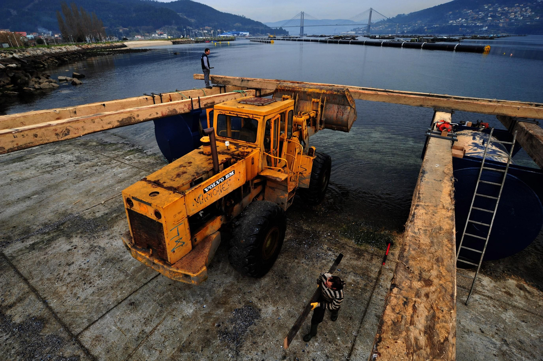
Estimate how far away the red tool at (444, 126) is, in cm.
616.4
